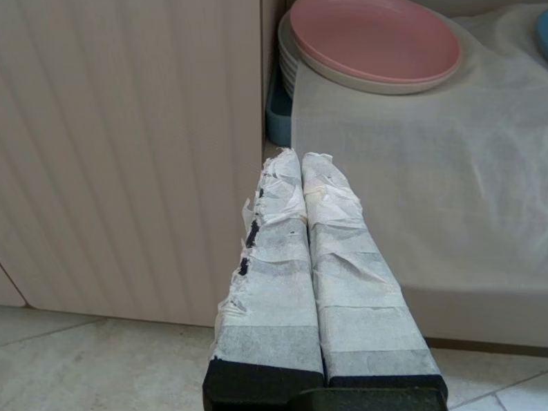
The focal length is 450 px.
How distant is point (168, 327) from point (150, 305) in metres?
0.097

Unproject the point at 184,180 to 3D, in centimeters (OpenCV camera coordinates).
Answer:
(-10.3, -2.9, 52.3)

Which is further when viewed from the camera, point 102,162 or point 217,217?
point 217,217

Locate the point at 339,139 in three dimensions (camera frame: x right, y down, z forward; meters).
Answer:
(0.072, -0.072, 0.494)

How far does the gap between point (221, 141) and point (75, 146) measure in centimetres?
16.7

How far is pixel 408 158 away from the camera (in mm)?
495

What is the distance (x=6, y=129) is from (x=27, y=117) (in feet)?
0.119

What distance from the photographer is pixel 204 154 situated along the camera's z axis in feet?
1.613

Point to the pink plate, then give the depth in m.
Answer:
[376, 34], 0.565 m

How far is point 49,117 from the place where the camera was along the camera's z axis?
0.471 meters

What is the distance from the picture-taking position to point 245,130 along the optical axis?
0.463 meters

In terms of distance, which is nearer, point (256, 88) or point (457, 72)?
point (256, 88)

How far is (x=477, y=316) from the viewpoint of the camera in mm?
711

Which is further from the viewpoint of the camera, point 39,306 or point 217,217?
point 39,306

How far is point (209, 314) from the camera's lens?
74.2cm

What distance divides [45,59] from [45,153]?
0.419ft

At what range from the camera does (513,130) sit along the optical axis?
1.565ft

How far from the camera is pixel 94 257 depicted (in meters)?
0.652
